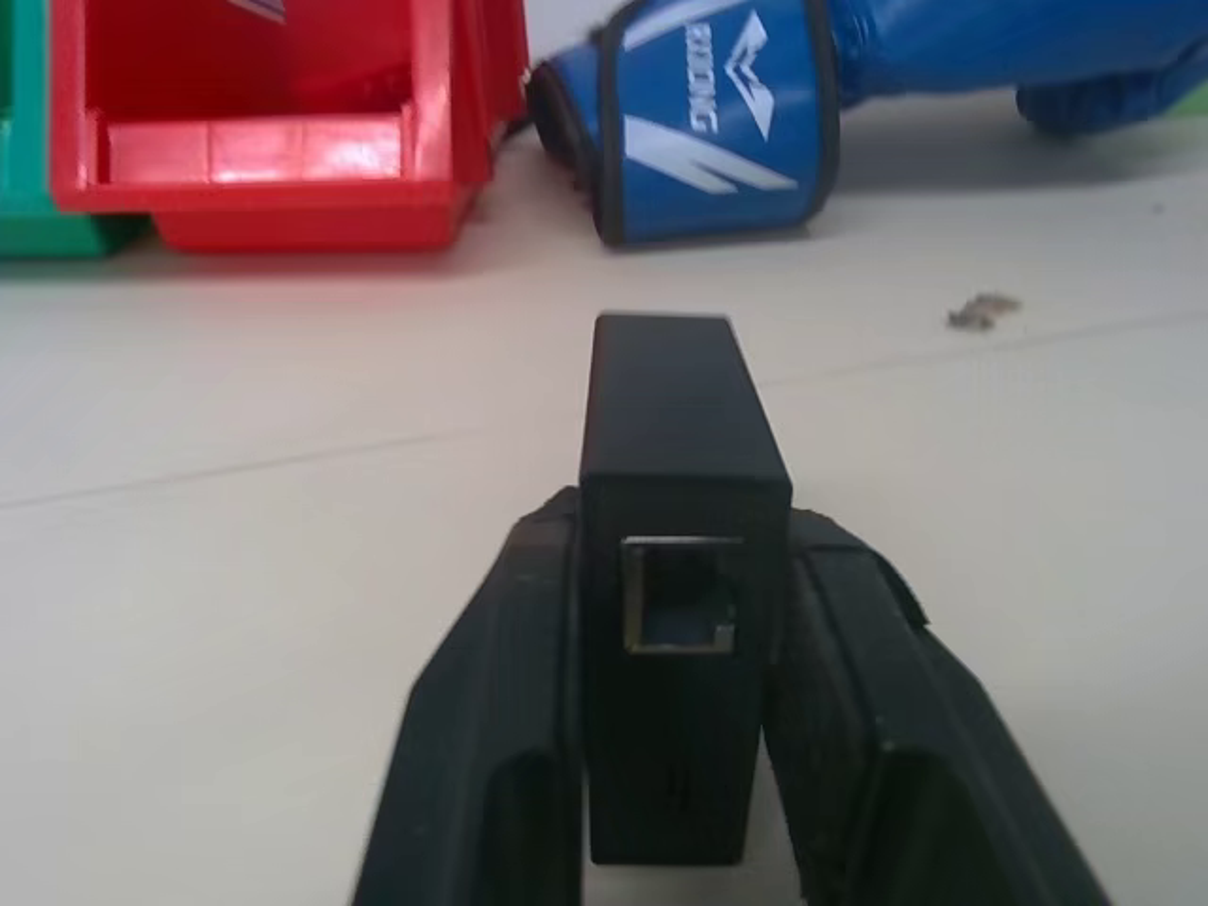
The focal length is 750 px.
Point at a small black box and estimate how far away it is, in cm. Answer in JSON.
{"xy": [686, 486], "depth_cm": 7.0}
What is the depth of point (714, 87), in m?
0.22
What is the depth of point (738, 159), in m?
0.23
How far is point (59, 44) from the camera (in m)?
0.21
